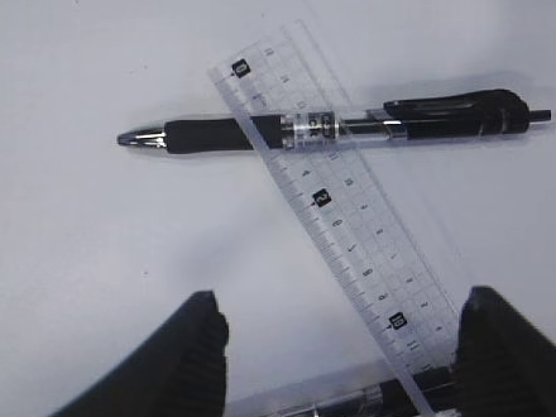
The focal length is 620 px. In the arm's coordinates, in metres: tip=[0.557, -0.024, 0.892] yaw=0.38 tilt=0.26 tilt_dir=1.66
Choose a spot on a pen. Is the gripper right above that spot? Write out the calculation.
Pen: at (489, 111)
Spot straight below the gripper: (313, 204)
Offset right in the picture ~ 0.062 m
Offset up in the picture ~ 0.030 m
Picture right, in the arm's axes = (cos(yaw), sin(yaw)) = (cos(0.38), sin(0.38)) = (0.929, 0.371)
Picture up, in the arm's axes = (-sin(yaw), cos(yaw)) = (-0.371, 0.929)
Move = offset right * picture right + offset up * picture up = 0.062 * (0.929, 0.371) + 0.030 * (-0.371, 0.929) = (0.046, 0.051) m
New position = tip + move = (0.557, -0.024) + (0.046, 0.051) = (0.603, 0.027) m
Distance to move = sqrt(0.046**2 + 0.051**2) = 0.069 m
Lined up (within 0.02 m)? 0.069 >= 0.02, so no
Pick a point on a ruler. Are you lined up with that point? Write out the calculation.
Ruler: at (282, 73)
Spot straight below the gripper: (313, 204)
Offset right in the picture ~ -0.009 m
Offset up in the picture ~ 0.044 m
Picture right, in the arm's axes = (cos(yaw), sin(yaw)) = (cos(0.38), sin(0.38)) = (0.929, 0.371)
Picture up, in the arm's axes = (-sin(yaw), cos(yaw)) = (-0.371, 0.929)
Move = offset right * picture right + offset up * picture up = -0.009 * (0.929, 0.371) + 0.044 * (-0.371, 0.929) = (-0.025, 0.038) m
New position = tip + move = (0.557, -0.024) + (-0.025, 0.038) = (0.532, 0.014) m
Distance to move = sqrt((-0.025)**2 + 0.038**2) = 0.045 m
Lined up (within 0.02 m)? 0.045 >= 0.02, so no
